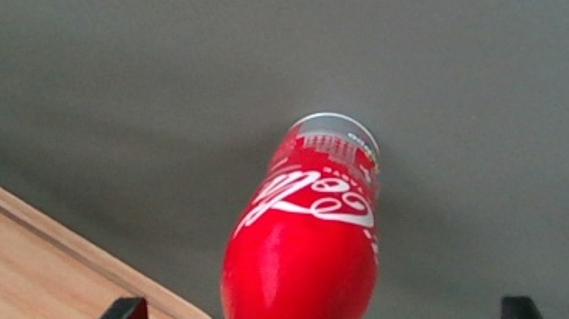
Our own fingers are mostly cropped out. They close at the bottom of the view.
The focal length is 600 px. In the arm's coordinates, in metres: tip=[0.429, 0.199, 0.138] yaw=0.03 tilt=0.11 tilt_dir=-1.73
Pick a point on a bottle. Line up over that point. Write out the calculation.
Bottle: at (295, 305)
Going straight down, the gripper lands at: (325, 265)
Offset right in the image ≈ -0.007 m
Offset up in the image ≈ -0.004 m
Image right, in the arm's axes = (cos(yaw), sin(yaw)) = (cos(0.03), sin(0.03)) = (1.000, 0.030)
Image up, in the arm's axes = (-sin(yaw), cos(yaw)) = (-0.030, 1.000)
Move = offset right · image right + offset up · image up = -0.007 · (1.000, 0.030) + (-0.004) · (-0.030, 1.000) = (-0.007, -0.004) m
Target = tip + move = (0.429, 0.199) + (-0.007, -0.004) = (0.422, 0.195) m
Length of the move = √((-0.007)² + (-0.004)²) = 0.008 m
Lined up already (within 0.02 m)? 0.008 < 0.02, so yes
